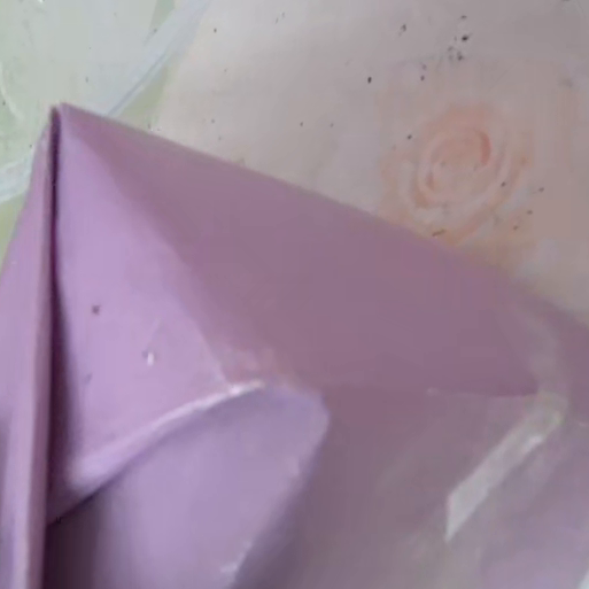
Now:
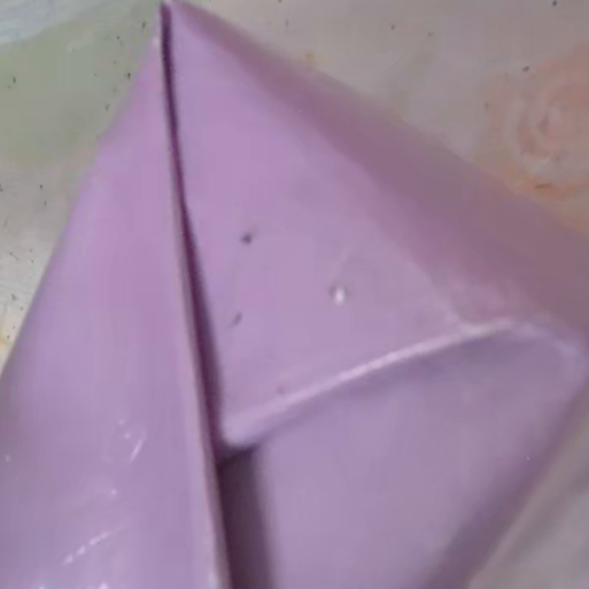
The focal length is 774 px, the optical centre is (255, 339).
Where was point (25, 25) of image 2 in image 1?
[20, 182]
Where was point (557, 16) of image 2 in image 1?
[427, 88]
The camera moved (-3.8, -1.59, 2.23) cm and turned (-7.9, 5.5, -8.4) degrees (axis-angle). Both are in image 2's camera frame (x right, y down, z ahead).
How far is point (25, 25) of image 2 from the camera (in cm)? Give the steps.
In image 1: (20, 182)
Lens distortion: small, but non-square pixels can throw off triangulation
Depth: about 34.3 cm
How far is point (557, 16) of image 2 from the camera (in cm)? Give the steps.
In image 1: (427, 88)
Lens distortion: small, but non-square pixels can throw off triangulation
Depth: about 20.4 cm
